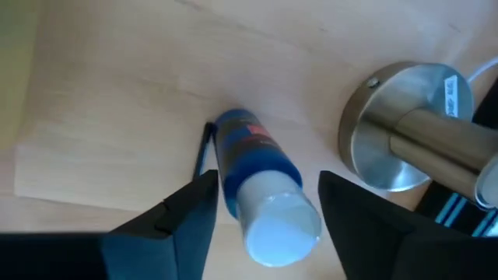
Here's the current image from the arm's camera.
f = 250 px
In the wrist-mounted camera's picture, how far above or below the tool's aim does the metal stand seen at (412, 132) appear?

Up by 0.3cm.

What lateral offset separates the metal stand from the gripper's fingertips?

Right by 9.5cm.

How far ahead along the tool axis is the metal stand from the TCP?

Roughly 5.6cm.

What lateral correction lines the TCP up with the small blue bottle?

Left by 0.6cm.

